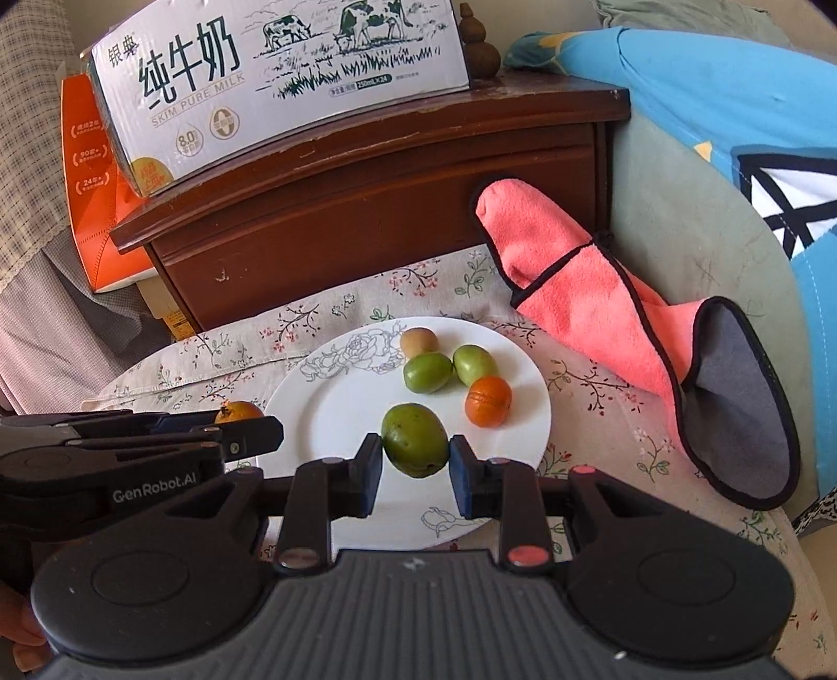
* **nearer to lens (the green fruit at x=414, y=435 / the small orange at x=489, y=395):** green fruit
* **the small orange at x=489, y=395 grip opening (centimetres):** 2.7
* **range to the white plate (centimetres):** 29.5
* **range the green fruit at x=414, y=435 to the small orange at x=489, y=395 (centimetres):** 10.5
